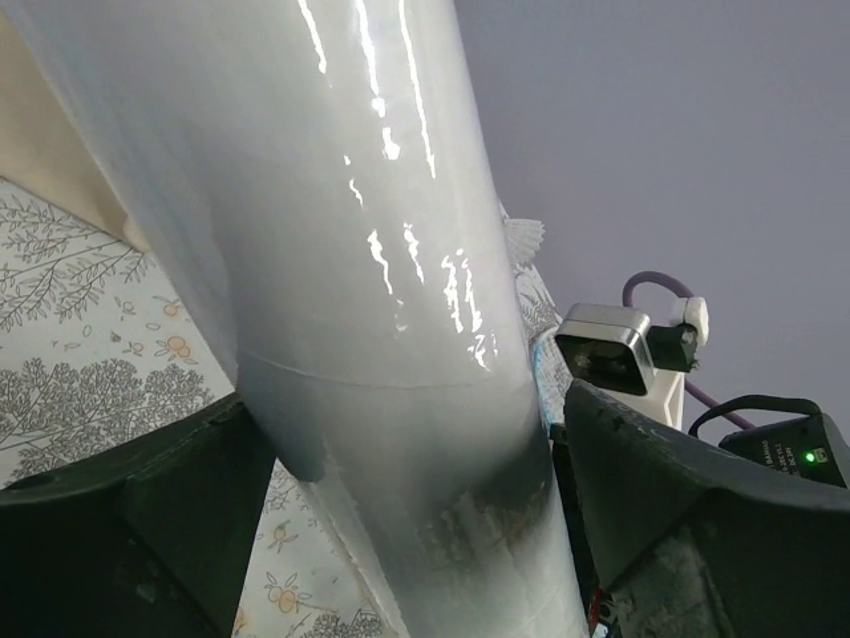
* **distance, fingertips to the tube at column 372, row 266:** 0.070 m
